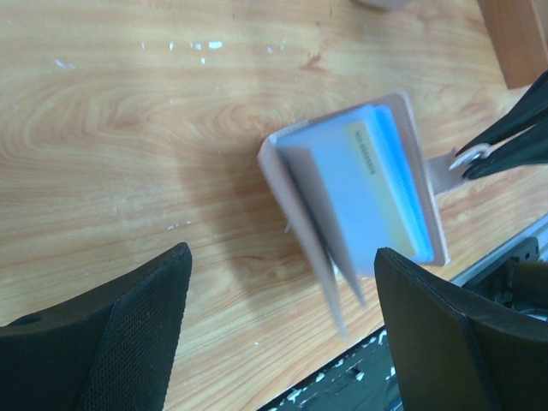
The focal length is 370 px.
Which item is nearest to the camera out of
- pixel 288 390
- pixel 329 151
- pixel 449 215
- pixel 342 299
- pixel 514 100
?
pixel 329 151

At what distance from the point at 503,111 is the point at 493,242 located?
0.163 meters

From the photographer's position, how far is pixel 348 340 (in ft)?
0.870

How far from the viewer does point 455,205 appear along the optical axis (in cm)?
36.4

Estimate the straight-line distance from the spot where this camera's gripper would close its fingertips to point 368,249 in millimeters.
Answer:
64

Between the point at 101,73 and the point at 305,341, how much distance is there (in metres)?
0.193

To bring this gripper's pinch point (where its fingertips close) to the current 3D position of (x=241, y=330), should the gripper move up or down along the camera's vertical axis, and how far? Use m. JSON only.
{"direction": "down", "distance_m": 0.052}

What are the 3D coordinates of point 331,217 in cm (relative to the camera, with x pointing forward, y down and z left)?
(19.8, 0.7, -3.1)

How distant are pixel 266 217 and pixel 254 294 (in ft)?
0.154

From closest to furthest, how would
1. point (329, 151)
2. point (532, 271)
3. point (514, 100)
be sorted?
point (329, 151) < point (532, 271) < point (514, 100)

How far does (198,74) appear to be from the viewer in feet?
0.660

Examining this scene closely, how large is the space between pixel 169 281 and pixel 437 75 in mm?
337

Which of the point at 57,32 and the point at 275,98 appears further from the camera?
the point at 275,98

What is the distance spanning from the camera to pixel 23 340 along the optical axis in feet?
0.184

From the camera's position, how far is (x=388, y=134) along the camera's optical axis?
17.8 centimetres

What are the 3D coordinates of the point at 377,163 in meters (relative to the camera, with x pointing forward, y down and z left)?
(0.175, -0.020, -0.049)

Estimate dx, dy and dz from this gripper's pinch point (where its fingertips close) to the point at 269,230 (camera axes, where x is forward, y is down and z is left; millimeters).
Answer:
(77, -5, 7)

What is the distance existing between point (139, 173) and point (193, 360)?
0.101m

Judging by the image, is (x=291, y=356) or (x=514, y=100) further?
(x=514, y=100)

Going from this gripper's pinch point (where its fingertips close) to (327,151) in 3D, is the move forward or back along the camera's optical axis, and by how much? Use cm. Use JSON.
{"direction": "forward", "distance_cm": 3.5}

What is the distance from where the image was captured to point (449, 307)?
84 millimetres

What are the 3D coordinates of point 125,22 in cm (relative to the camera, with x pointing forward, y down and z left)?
(18.0, -8.8, 7.1)

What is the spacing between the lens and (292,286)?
236 millimetres

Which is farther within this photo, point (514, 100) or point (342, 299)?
point (514, 100)

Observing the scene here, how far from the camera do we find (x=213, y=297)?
0.664 feet

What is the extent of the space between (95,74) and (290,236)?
0.138 m

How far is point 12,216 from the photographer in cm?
15.0
